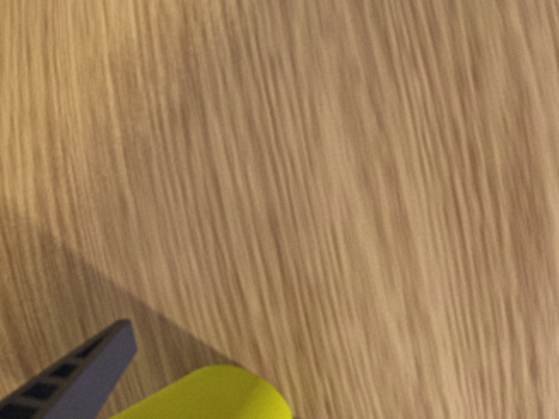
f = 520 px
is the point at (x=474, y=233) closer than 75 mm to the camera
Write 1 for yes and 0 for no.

0

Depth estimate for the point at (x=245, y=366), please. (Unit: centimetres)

About 21.2 cm from the camera.

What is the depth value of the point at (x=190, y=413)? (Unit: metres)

Approximately 0.153 m.

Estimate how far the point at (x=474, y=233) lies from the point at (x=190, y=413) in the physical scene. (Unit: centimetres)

Close to 12.1 cm.

